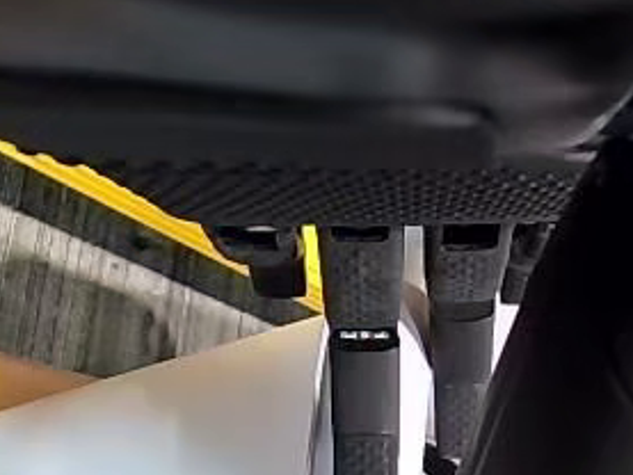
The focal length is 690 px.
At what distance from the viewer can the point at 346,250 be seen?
0.508ft

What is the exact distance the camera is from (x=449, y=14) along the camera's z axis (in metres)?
0.050

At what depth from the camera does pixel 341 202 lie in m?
0.088

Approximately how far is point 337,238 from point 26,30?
100 millimetres

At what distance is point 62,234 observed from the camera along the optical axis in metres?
0.628

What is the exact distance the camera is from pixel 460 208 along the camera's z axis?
0.088 m

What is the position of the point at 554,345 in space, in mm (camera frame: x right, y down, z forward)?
(21, 10, 60)

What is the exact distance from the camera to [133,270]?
26.30 inches

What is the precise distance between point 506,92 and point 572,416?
0.091 feet

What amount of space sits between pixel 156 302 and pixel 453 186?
621 millimetres

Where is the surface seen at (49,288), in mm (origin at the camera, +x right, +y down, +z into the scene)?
(-217, 46, 608)

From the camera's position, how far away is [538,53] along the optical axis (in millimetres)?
51

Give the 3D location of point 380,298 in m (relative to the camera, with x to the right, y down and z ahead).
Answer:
(0.015, 0.014, 0.162)

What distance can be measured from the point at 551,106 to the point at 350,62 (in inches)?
0.62

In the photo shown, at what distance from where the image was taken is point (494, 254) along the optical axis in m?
0.147

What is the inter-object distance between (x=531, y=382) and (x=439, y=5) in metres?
0.033

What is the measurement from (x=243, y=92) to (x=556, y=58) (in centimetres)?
2.4

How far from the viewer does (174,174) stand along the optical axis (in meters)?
0.088
